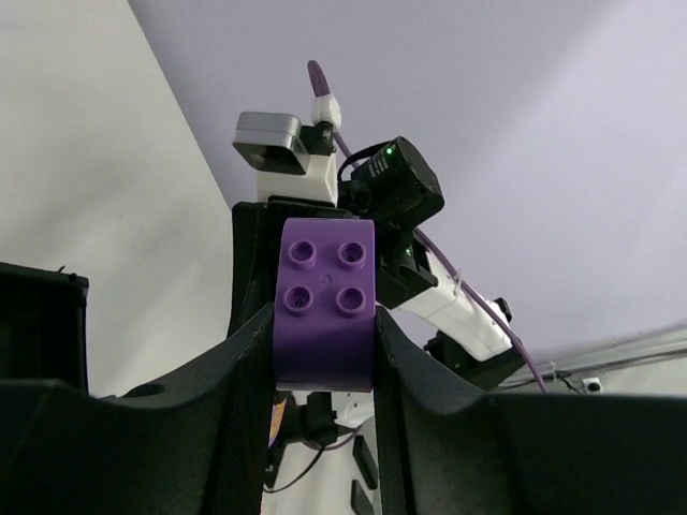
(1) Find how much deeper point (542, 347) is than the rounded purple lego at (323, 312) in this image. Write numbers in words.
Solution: eighty-five centimetres
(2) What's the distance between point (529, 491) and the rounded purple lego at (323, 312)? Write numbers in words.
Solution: ten centimetres
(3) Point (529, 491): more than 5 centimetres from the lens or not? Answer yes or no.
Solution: no
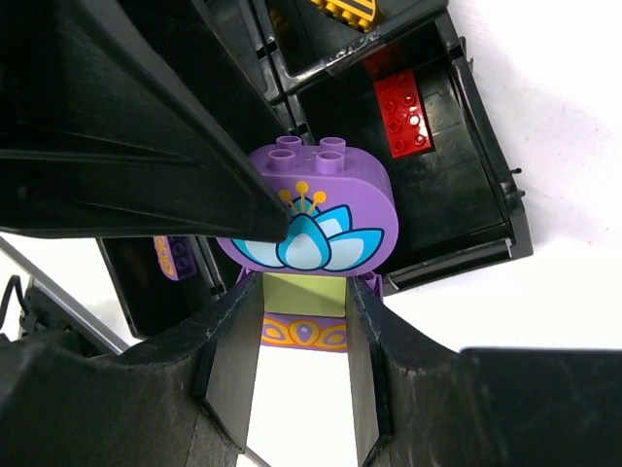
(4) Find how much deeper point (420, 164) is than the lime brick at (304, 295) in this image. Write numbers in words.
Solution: eighteen centimetres
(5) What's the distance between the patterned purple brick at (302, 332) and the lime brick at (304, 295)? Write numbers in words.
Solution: two centimetres
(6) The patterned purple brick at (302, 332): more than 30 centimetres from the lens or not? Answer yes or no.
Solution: no
